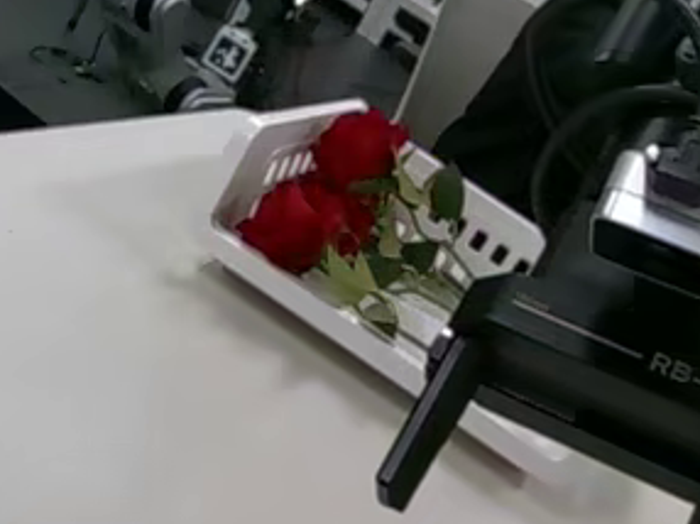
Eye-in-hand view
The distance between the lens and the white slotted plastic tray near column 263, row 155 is 77.1 cm.
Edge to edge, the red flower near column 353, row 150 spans 8.6 cm.
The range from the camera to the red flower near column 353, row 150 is 82.8 cm.
